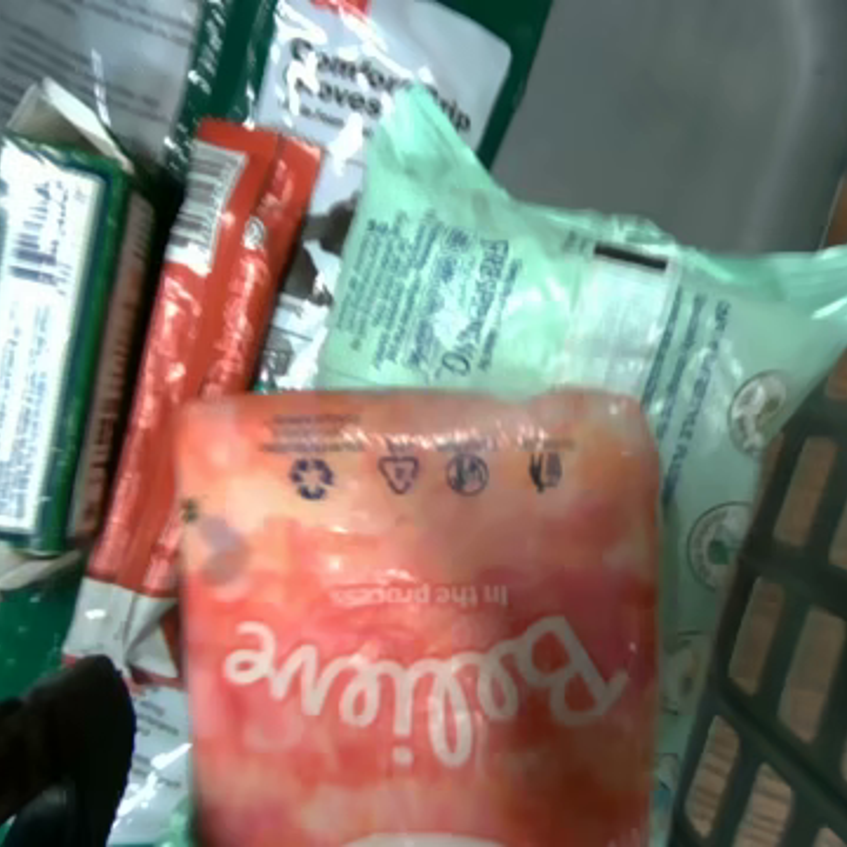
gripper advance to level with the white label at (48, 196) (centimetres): 10.4
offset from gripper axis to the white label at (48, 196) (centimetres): 10.7 to the left, 4.4 up
